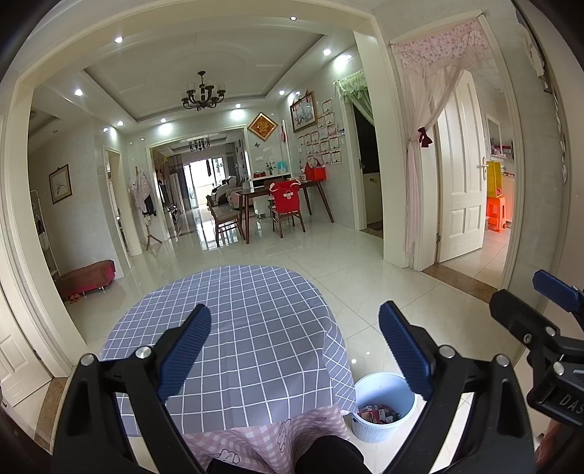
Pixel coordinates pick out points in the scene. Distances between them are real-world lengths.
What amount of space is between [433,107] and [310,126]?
2587 millimetres

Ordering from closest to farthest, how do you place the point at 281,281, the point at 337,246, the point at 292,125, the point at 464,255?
the point at 281,281 → the point at 464,255 → the point at 337,246 → the point at 292,125

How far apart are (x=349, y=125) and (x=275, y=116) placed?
2.477 meters

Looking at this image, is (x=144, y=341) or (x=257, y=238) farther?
(x=257, y=238)

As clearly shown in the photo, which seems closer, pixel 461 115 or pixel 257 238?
pixel 461 115

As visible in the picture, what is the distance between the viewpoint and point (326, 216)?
12.579 ft

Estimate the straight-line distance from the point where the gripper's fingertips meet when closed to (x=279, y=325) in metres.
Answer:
0.333

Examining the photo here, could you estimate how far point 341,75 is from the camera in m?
2.311

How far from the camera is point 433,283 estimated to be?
62.26 inches

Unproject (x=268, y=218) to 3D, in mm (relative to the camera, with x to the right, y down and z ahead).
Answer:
(-494, -501, 4548)

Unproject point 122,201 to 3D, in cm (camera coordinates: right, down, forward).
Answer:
(-322.4, -79.5, 328.4)

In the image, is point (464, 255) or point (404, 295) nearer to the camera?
point (404, 295)

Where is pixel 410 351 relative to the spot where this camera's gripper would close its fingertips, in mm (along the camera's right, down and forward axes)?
(49, 10, -54)

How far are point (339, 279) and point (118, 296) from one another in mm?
2586

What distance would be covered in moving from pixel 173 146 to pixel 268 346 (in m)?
5.633

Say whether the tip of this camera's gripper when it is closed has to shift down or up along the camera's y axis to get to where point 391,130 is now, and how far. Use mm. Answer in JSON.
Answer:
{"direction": "up", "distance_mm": 972}

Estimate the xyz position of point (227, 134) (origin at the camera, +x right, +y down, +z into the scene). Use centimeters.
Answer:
(-156.8, -262.9, 479.9)

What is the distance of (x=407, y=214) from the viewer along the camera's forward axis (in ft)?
5.620

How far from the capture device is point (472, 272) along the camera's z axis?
1.560 metres

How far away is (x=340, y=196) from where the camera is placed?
3283mm

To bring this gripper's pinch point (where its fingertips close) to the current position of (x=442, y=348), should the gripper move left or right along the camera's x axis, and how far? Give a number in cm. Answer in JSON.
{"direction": "right", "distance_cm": 5.9}

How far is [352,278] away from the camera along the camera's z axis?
193.0cm

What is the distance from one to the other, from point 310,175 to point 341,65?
5.995ft

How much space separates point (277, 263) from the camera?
97.67 inches

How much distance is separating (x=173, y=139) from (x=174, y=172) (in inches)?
42.68

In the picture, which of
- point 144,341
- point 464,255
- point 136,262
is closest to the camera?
point 144,341

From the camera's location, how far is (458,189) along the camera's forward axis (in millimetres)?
1642
